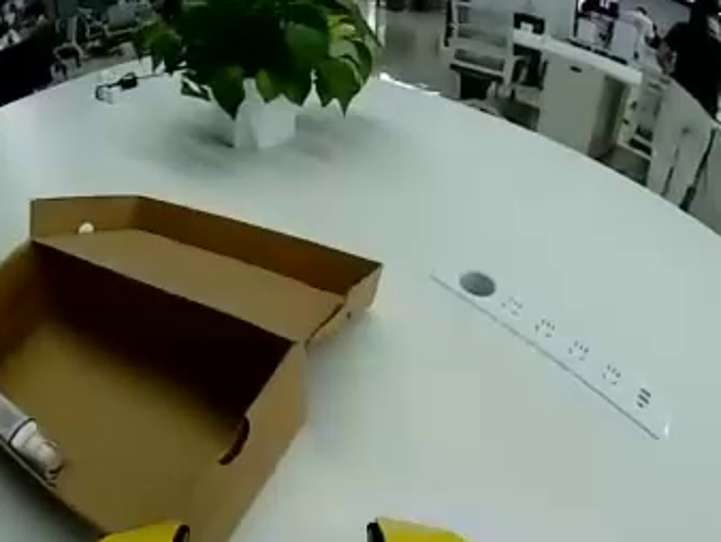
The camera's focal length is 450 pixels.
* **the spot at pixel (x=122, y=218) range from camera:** 0.455 m
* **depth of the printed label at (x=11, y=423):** 0.246 m
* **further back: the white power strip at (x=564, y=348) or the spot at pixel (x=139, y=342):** the white power strip at (x=564, y=348)
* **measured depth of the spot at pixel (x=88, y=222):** 0.407 m
